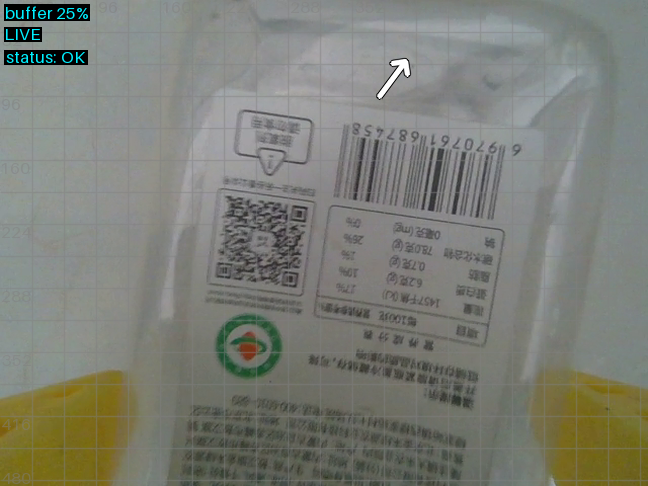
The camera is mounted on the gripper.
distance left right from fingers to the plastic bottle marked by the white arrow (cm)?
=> 2.3 centimetres right.
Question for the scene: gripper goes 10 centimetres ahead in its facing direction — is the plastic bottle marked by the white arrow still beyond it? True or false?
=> False.
